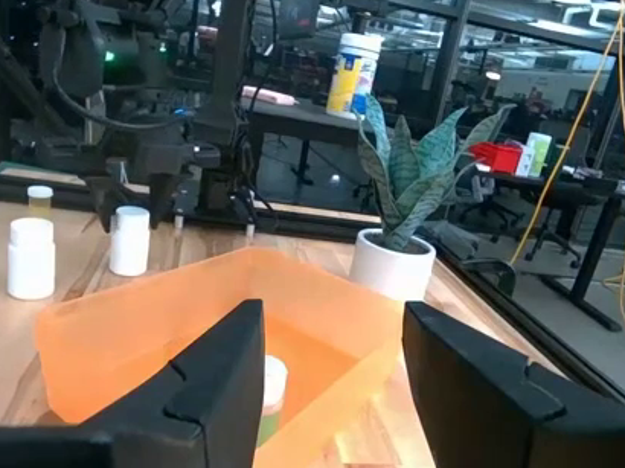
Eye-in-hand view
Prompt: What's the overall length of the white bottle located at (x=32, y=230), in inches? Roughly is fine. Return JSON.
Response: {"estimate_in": 3}

